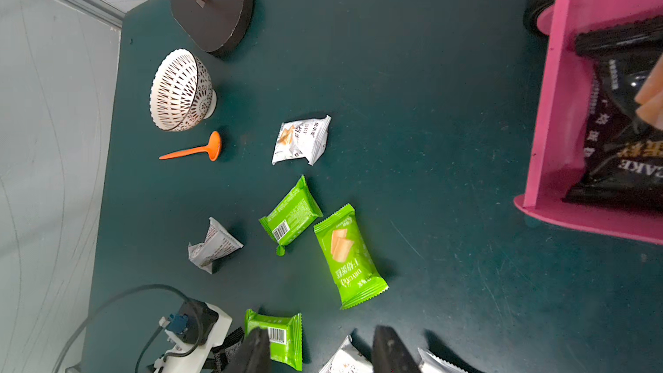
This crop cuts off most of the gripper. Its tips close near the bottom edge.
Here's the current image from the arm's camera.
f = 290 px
In this image, how far are the gripper's fingertips from the pink drawer at pixel (562, 60)?
A: 106 millimeters B: 45 millimeters C: 163 millimeters D: 69 millimeters
C

